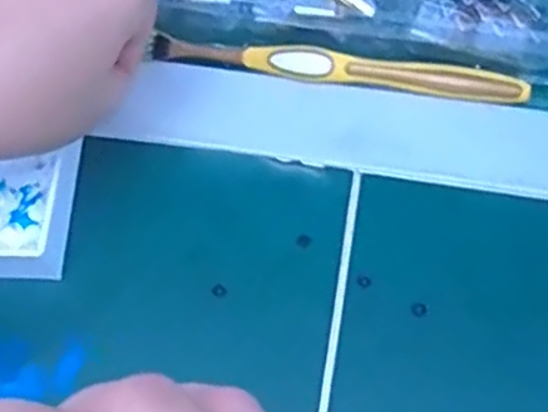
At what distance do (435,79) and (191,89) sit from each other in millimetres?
105

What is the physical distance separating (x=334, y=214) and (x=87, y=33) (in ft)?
0.395

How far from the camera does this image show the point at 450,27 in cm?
34.7

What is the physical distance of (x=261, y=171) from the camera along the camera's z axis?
320mm

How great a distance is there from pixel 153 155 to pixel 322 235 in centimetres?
7.7

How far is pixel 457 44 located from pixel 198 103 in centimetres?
11.6

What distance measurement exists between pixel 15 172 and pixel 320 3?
0.489ft

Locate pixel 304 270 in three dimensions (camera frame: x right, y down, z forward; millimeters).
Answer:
(11, 25, 301)

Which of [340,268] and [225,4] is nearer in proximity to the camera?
[340,268]

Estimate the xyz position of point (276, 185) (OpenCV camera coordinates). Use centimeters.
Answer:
(0.1, -0.8, 31.7)

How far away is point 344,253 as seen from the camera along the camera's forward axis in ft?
0.994

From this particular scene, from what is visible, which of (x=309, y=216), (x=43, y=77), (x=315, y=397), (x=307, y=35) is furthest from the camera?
(x=307, y=35)

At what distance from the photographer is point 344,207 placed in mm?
312

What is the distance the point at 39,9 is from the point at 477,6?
0.653 ft

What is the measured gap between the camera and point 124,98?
33.1 centimetres

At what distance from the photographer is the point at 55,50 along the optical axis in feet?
0.778

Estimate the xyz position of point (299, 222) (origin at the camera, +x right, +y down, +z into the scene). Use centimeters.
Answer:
(1.0, 0.7, 30.9)

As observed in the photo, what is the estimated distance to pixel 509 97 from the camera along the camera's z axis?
0.337 metres

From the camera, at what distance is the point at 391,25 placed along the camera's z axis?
34.4cm

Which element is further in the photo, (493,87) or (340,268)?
(493,87)

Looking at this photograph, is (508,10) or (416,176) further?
(508,10)

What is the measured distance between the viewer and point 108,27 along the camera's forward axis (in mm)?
247

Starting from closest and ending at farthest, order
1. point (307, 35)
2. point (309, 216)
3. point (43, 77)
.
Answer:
point (43, 77) → point (309, 216) → point (307, 35)
